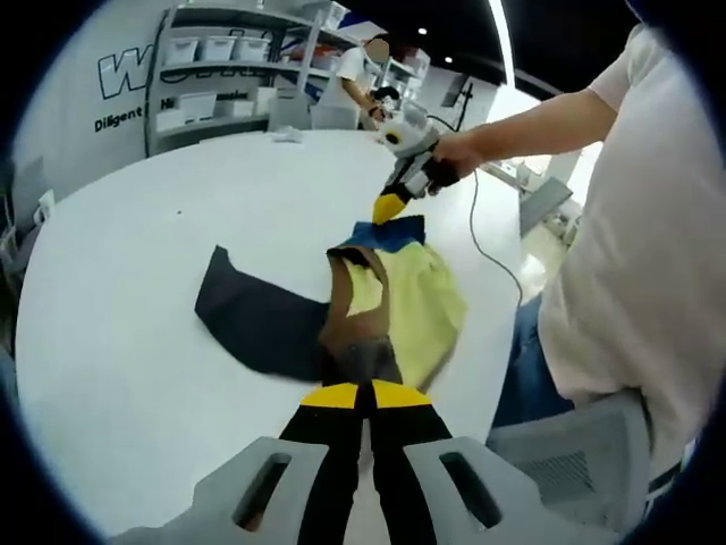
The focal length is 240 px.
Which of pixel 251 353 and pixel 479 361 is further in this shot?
pixel 479 361

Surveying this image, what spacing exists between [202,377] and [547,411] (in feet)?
1.131

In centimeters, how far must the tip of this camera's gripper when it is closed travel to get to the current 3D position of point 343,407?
4.2

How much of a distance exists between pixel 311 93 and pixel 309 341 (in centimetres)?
350.6

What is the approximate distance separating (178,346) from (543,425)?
15.17 inches

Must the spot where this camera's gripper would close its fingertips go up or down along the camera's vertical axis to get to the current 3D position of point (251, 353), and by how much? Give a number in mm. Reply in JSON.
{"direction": "down", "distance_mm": 31}

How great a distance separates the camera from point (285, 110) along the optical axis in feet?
6.048

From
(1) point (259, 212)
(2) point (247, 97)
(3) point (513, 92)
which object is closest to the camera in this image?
(1) point (259, 212)

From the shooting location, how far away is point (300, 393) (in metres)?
0.198

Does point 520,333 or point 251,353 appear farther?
point 520,333

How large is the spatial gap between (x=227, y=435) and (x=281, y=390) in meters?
0.071

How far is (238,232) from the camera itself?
0.350 m

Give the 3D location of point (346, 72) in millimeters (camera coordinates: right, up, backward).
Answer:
(-134, 1263, -1132)

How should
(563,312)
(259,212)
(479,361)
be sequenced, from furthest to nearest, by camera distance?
(259,212), (479,361), (563,312)

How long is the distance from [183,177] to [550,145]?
2.625ft

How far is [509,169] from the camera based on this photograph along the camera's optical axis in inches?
127.11

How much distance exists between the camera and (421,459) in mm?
49

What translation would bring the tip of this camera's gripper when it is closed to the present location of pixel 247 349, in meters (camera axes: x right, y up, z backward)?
(-0.119, -0.027, -0.089)

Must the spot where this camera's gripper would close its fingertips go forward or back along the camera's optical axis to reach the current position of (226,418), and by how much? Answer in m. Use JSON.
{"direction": "forward", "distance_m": 0.032}

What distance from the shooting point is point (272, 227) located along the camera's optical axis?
381 millimetres

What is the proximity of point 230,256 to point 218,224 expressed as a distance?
96mm

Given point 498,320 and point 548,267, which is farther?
point 548,267

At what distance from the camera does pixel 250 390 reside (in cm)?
18.5

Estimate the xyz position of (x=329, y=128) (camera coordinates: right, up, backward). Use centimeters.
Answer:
(-25.7, 96.1, -140.2)

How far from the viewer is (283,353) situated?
8.76 inches

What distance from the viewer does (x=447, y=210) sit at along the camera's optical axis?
0.646m

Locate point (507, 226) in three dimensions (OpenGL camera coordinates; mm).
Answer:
(484, 158, -725)
